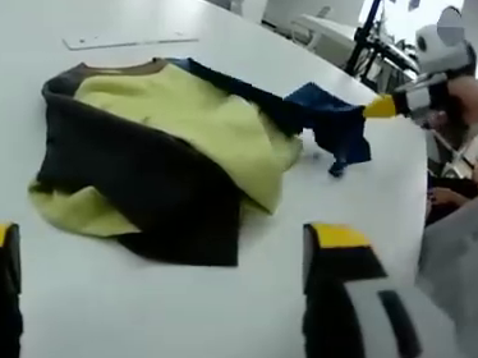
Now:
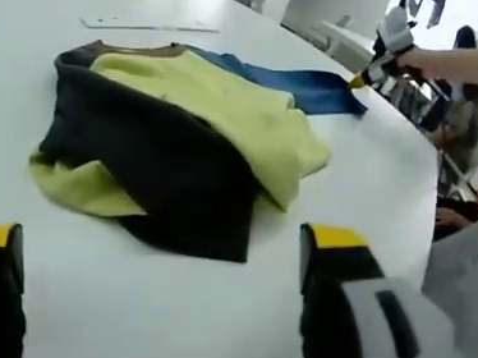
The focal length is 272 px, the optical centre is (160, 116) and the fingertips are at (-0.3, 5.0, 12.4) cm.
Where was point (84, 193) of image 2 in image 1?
[82, 217]
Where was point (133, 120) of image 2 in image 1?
[120, 146]
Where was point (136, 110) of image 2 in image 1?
[121, 136]
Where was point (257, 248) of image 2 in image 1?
[247, 251]
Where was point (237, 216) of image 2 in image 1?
[225, 224]
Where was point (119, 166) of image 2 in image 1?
[111, 189]
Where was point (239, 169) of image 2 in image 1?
[221, 181]
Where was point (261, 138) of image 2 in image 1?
[239, 151]
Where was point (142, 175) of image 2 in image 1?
[132, 196]
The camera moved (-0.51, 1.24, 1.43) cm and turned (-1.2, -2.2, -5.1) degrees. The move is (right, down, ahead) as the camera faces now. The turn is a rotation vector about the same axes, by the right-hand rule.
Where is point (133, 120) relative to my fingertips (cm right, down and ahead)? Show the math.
In image 1: (120, 146)
Lens distortion: small
With the camera's turn undone = (120, 146) rotated by (1.2, 2.2, 5.1) degrees = (128, 137)
Shift in y = 137 - 120 = 17 px
Pixels from centre = 137 - 116 = 21 px
Depth = (focal length · move down - pixels from centre · move ahead) / shift = (272 · 1.24 - 21 · 1.43) / 17 = (337.28 - 30.03) / 17 = 307.25 / 17 = 18.1 cm
Right of the camera = (x - centre x) · depth / focal length = (133 - 160) · 18.1 / 272 = -1.8 cm
Down from the camera = (y - centre y) · depth / focal length = (120 - 116) · 18.1 / 272 = 0.3 cm
Offset = (right, down, depth) - fingertips = (-1.8, 0.3, 18.1) - (-0.3, 5.0, 12.4) = (-1.5, -4.7, 5.7) cm
Between the fingers? no
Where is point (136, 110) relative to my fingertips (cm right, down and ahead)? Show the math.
In image 1: (121, 136)
Lens distortion: small
With the camera's turn undone = (121, 136) rotated by (1.2, 2.2, 5.1) degrees = (130, 127)
Shift in y = 127 - 110 = 17 px
Pixels from centre = 127 - 116 = 11 px
Depth = (focal length · move down - pixels from centre · move ahead) / shift = (272 · 1.24 - 11 · 1.43) / 17 = (337.28 - 15.73) / 17 = 321.55 / 17 = 18.9 cm
Right of the camera = (x - centre x) · depth / focal length = (136 - 160) · 18.9 / 272 = -1.7 cm
Down from the camera = (y - centre y) · depth / focal length = (110 - 116) · 18.9 / 272 = -0.4 cm
Offset = (right, down, depth) - fingertips = (-1.7, -0.4, 18.9) - (-0.3, 5.0, 12.4) = (-1.4, -5.4, 6.5) cm
Between the fingers? no
